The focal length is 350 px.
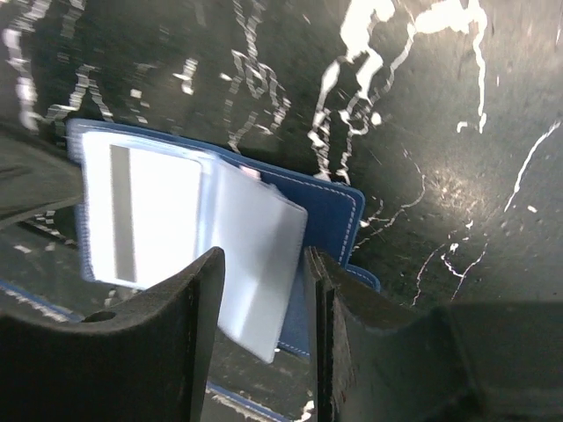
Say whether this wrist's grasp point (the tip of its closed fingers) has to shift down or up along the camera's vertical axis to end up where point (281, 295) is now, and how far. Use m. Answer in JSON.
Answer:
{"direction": "down", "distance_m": 0.025}

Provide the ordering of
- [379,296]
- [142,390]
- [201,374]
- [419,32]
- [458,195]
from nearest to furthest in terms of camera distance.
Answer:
[142,390]
[379,296]
[201,374]
[419,32]
[458,195]

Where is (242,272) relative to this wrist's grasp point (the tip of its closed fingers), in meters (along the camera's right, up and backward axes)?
(-0.013, -0.014, -0.033)

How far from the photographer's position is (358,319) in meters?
0.069

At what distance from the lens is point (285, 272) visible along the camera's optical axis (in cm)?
17.2

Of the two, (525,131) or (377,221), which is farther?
(377,221)

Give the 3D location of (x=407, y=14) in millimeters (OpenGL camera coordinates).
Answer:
(49, 78, -134)

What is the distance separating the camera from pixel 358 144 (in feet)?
0.523

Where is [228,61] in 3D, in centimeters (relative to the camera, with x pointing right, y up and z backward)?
(-2.5, 7.0, -15.9)

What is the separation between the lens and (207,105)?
170 millimetres

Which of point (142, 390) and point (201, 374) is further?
point (201, 374)

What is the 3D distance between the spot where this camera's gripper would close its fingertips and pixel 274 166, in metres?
0.046

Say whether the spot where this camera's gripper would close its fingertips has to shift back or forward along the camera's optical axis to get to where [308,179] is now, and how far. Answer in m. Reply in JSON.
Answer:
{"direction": "forward", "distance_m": 0.019}

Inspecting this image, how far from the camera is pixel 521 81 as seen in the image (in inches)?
5.27

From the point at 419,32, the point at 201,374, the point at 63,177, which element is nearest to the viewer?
the point at 201,374

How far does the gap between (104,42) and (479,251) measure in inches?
8.29

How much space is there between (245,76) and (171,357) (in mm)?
126

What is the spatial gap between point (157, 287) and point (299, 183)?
0.090 m

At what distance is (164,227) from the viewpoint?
0.191m

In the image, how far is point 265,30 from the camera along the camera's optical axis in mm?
149

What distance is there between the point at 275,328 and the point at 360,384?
0.419ft

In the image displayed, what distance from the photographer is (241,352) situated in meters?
0.237

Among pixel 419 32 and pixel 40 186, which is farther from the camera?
pixel 40 186

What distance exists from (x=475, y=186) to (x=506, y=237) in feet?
0.098

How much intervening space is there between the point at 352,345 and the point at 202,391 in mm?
68

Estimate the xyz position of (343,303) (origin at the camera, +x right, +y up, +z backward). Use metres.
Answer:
(0.015, -0.021, -0.083)

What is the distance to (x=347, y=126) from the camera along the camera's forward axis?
15.7 centimetres
